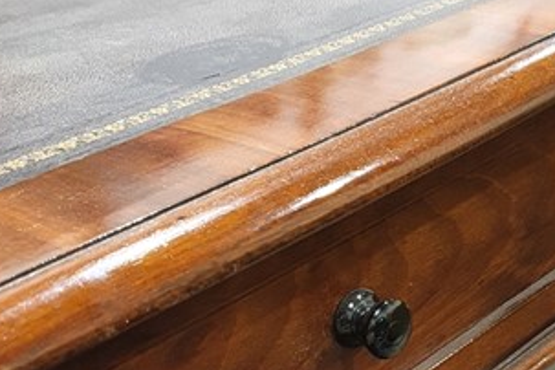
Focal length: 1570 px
Before I go further, how long is the dark wooden knob at [372, 323]? Answer: 2.1 inches
Quick check: the dark wooden knob at [372, 323] wider than 0.8 inches? (Y/N) Answer: Y
what depth is the dark wooden knob at [372, 323] at Answer: 42.5 inches
